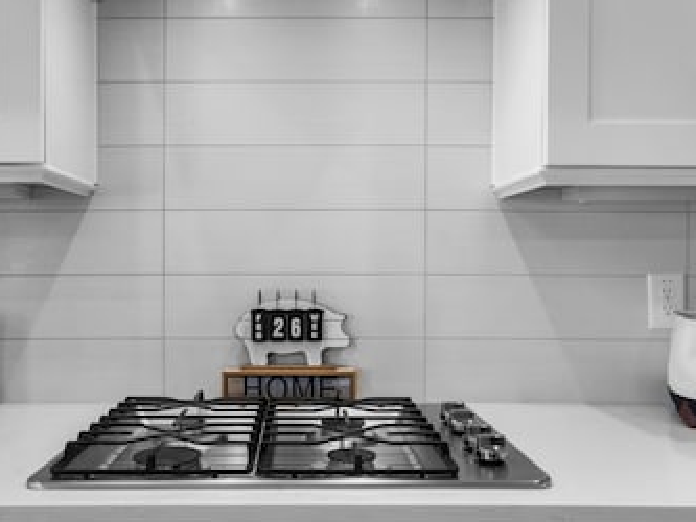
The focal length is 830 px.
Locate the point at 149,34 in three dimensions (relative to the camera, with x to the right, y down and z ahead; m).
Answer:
(-0.43, -0.49, 1.72)

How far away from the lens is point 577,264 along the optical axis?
182cm

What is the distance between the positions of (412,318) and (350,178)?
329 mm

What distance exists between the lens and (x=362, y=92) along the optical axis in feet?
5.83

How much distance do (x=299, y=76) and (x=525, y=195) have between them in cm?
54

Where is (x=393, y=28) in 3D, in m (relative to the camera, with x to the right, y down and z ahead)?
(0.10, -0.50, 1.77)

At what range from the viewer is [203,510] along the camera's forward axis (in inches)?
42.7

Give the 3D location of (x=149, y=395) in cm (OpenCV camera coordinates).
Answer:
(-43, 29, 175)

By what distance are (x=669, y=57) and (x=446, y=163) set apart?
500 millimetres

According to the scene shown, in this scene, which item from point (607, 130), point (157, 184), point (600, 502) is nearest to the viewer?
point (600, 502)

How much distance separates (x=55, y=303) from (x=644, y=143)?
46.9 inches

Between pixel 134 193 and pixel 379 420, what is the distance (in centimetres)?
70

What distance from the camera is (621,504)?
1.15 metres

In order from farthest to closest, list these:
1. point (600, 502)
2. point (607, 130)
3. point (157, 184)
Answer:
1. point (157, 184)
2. point (607, 130)
3. point (600, 502)

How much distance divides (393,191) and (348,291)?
237 mm

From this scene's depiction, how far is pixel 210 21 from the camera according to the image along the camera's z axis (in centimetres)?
173

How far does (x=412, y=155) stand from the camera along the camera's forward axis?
5.88 feet

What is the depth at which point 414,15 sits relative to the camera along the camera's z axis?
1774mm

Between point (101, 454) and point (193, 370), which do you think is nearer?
point (101, 454)

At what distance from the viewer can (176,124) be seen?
1738 millimetres

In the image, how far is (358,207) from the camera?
1.79 m

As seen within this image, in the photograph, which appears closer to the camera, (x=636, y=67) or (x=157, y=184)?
(x=636, y=67)
